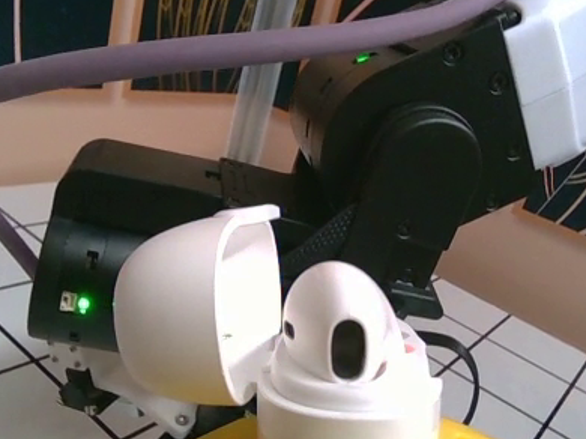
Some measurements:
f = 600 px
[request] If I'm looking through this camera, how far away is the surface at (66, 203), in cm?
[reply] It's 18 cm away.
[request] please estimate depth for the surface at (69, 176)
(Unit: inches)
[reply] It's roughly 7 in from the lens.
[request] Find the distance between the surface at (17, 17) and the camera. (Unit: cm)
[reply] It's roughly 64 cm from the lens.
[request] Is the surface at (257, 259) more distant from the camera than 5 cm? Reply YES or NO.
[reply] YES.
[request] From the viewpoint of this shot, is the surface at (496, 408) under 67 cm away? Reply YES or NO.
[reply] YES.
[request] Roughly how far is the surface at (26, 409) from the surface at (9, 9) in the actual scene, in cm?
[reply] Close to 44 cm.
